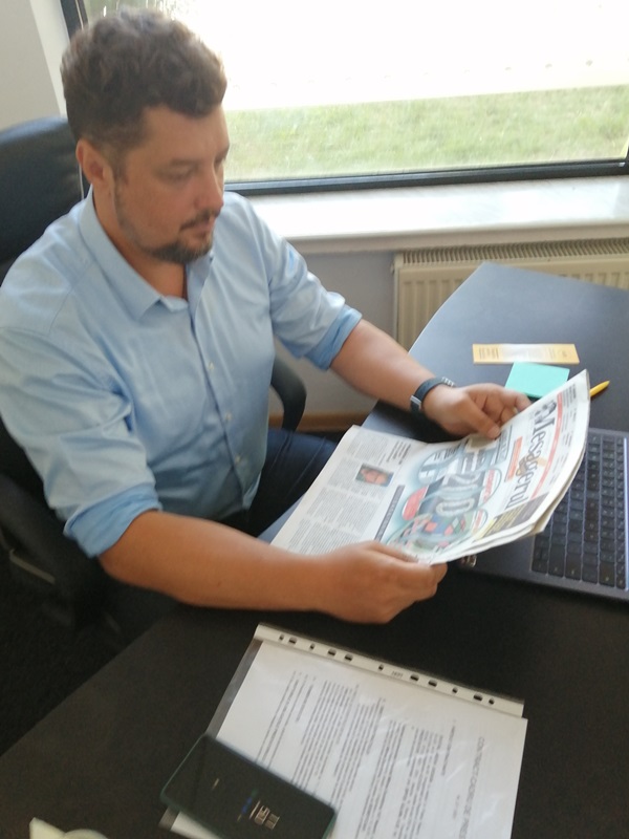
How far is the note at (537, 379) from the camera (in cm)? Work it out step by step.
Edge pixels: (509, 373), (567, 381)
Actual size ~ 10.0 cm
Size in pixels = sqrt((567 - 509)**2 + (381 - 373)**2) = 59 px
Focal length ~ 630 px
Depth = focal length * actual size / size in pixels = 630 * 10.0 / 59 = 106.8 cm
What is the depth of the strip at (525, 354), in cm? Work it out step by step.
Edge pixels: (472, 354), (577, 354)
Actual size ~ 19.3 cm
Size in pixels = 577 - 472 = 105 px
Depth = focal length * actual size / size in pixels = 630 * 19.3 / 105 = 115.8 cm
